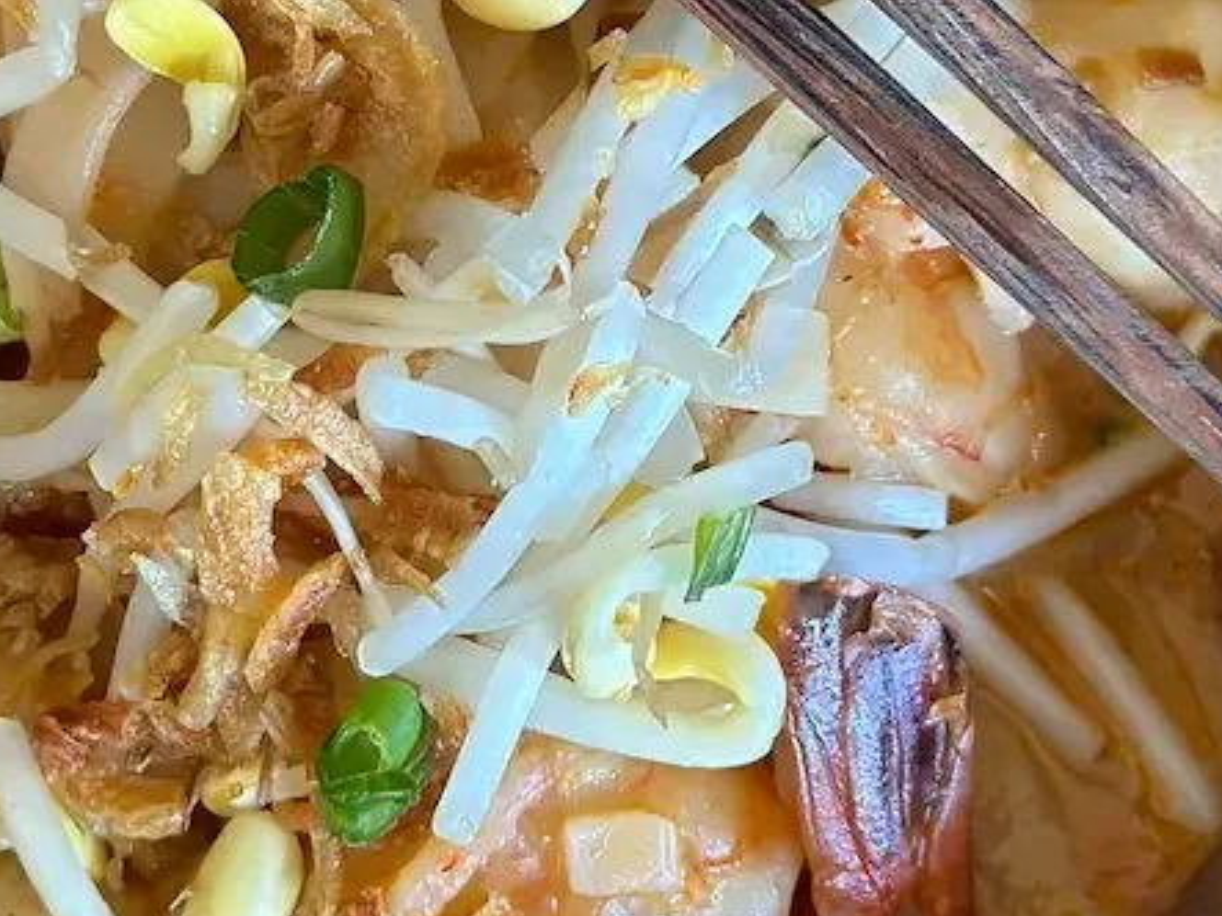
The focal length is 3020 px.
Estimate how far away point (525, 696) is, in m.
0.238
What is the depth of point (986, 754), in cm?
25.7
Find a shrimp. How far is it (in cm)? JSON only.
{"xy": [517, 911], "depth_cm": 24.8}
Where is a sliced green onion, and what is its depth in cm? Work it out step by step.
Location: (373, 760)
Edge pixels: (346, 845), (404, 682)
Apparent size = sqrt((404 - 346)^2 + (845 - 682)^2) = 173 px
Physical size ≈ 1.3 cm
Depth = focal length * physical size / apparent size = 3020 * 1.3 / 173 = 22.7 cm
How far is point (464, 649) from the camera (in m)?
0.239
